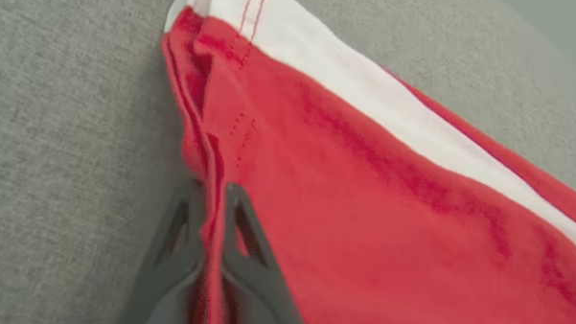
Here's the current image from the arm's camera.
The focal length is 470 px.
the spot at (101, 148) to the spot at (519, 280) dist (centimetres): 16.2
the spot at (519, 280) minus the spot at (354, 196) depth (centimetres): 3.2
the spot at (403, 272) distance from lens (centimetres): 16.1
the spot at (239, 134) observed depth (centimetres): 13.6
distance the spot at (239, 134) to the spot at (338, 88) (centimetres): 5.4
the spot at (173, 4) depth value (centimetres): 15.6
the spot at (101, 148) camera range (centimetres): 12.2
